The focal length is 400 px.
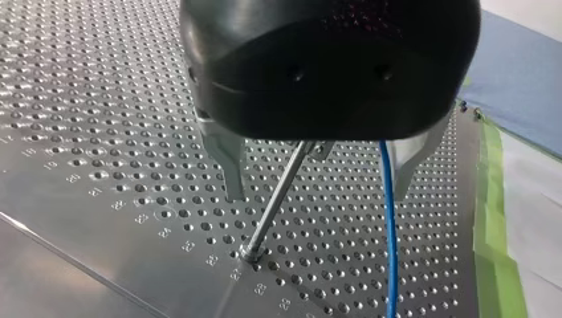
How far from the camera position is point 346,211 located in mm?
390

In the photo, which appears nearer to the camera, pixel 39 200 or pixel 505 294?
pixel 39 200

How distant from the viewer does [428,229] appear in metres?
0.418

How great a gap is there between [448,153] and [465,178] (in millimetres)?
59

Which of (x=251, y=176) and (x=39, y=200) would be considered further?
(x=251, y=176)

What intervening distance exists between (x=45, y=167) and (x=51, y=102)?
0.282 feet

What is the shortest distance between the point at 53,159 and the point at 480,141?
62.7cm

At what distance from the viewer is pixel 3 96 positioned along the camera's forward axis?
338 millimetres

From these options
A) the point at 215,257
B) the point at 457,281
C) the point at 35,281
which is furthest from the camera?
the point at 457,281

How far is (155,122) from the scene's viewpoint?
38.7 cm

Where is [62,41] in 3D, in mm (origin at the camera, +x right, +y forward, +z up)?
(-240, 435, 140)

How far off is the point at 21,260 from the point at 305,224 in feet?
0.683

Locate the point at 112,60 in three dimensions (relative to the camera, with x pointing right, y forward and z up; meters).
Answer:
(-0.191, 0.445, 0.123)

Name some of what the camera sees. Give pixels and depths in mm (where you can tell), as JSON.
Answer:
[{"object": "blue cable", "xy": [391, 223]}, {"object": "upright post", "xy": [276, 199], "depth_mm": 270}]

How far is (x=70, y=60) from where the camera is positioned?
0.415 m

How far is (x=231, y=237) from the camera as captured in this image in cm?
31.3

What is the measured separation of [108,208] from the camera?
0.289m

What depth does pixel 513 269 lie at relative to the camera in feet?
1.377
